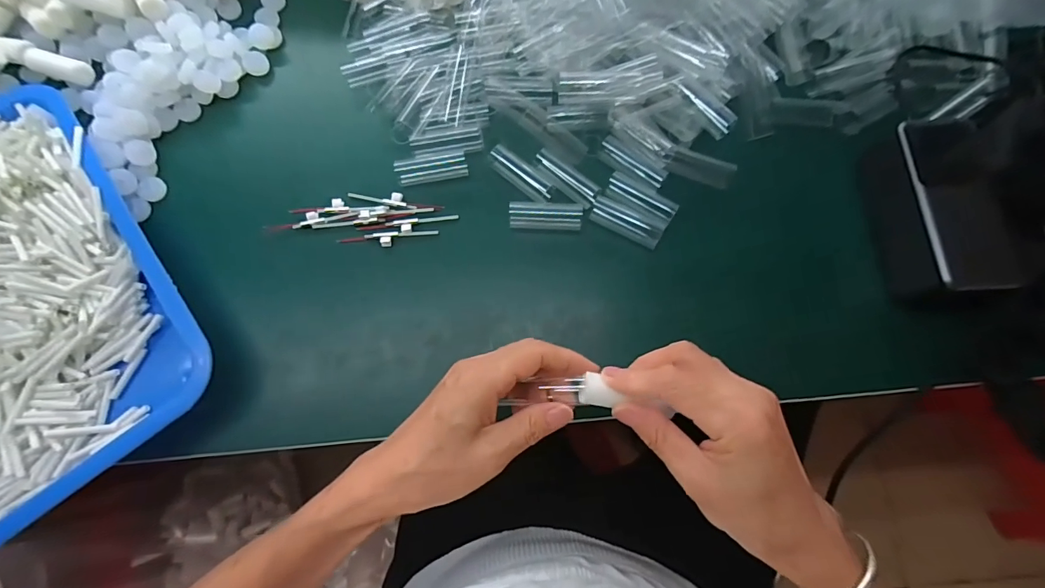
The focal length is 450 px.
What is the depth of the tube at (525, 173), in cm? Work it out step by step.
Endpoints: (489, 151), (551, 198)
Real span ≈ 6.4 cm
Span in pixels = √((551 - 489)² + (198 - 151)²) = 78 px
Distance = focal length · real span / span in pixels = 450 · 6.4 / 78 = 36.9 cm
